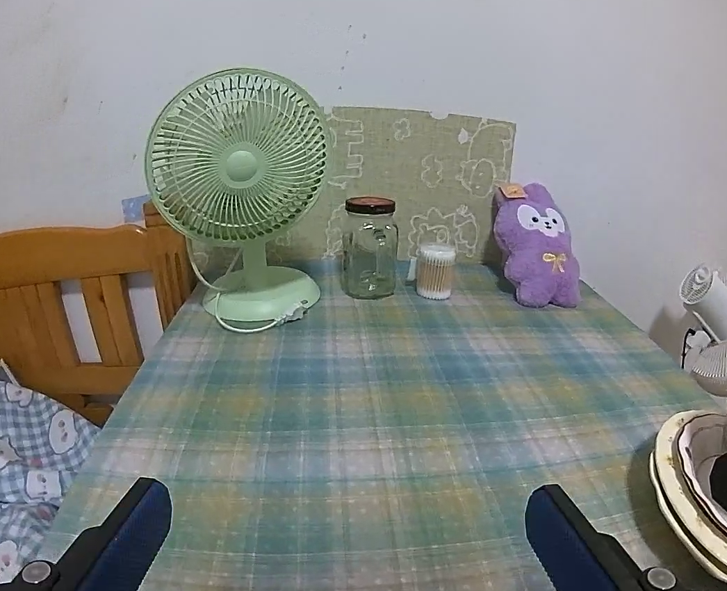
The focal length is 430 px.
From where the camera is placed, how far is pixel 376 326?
55.0 centimetres

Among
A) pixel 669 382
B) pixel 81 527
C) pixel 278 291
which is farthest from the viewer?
pixel 278 291

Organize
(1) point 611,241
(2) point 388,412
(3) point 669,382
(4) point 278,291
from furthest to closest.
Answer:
(1) point 611,241
(4) point 278,291
(3) point 669,382
(2) point 388,412

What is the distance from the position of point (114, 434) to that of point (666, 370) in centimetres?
66.0

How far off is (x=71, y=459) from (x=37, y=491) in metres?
0.133

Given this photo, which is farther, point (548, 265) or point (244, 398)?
point (548, 265)

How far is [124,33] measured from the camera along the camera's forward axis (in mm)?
544

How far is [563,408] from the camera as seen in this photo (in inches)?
15.51

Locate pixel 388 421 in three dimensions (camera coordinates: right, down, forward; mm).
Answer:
(23, 113, 372)

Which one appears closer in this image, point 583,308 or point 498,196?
point 583,308

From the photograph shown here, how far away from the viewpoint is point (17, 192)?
24.16 inches

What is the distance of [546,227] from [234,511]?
23.59 inches

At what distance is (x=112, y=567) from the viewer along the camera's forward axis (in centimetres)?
6.4

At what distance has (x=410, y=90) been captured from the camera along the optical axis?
64.4 centimetres

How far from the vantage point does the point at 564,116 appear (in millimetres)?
670

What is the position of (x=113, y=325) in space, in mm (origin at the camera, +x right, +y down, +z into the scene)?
(-479, 44, 721)

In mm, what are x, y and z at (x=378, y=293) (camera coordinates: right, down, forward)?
(22, -3, 630)

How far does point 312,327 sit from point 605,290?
63.9 centimetres

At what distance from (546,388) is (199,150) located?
45.6 cm

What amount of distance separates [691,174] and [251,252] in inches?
36.09

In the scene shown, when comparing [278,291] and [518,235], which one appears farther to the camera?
[518,235]

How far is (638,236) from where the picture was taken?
2.511 feet

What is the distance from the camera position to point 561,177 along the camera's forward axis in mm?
713
